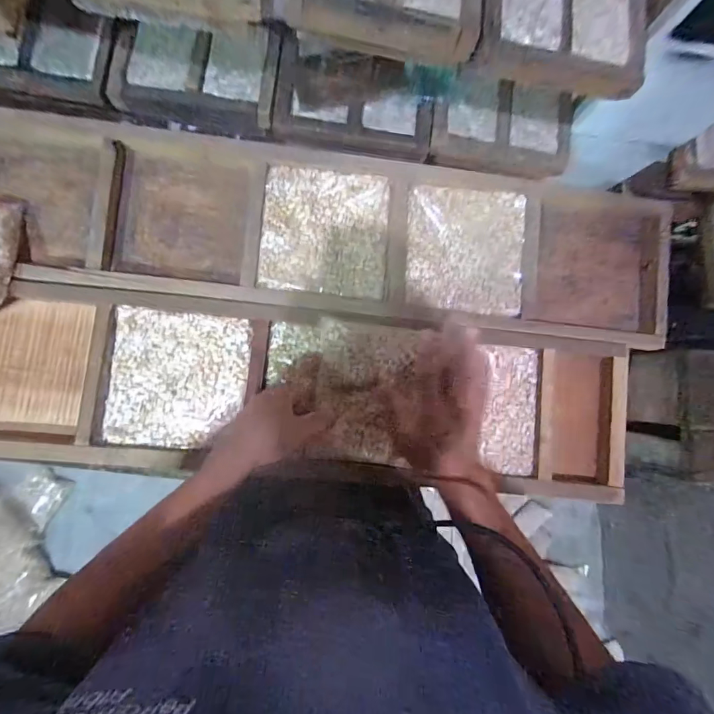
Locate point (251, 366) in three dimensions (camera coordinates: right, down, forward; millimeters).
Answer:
(-139, 13, 529)

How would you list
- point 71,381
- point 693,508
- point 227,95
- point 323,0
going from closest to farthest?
point 323,0 → point 71,381 → point 227,95 → point 693,508

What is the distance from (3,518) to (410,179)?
4.413 ft

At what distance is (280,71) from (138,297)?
0.391 metres

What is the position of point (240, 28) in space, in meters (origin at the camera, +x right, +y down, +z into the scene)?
(-0.137, -0.389, 0.476)

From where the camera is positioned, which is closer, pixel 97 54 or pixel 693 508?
pixel 97 54

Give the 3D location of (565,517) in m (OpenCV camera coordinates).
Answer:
(0.679, 0.522, 1.308)

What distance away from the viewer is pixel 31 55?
0.569 meters

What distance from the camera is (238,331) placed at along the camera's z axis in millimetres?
533

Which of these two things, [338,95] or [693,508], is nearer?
[338,95]

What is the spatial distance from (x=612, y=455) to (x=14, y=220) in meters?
0.861

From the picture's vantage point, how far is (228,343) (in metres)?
0.530

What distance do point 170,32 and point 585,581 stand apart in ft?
5.920

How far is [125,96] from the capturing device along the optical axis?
58.3 cm

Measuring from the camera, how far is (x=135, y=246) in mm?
555

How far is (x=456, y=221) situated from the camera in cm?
57.2

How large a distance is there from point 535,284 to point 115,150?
600 mm

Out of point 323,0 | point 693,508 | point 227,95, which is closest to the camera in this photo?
point 323,0

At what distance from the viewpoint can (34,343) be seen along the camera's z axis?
52.8 centimetres

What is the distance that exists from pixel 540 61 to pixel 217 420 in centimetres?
61.5

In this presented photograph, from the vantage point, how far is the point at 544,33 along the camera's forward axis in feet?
1.628

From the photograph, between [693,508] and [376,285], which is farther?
[693,508]

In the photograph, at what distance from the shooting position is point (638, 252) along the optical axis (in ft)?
1.996
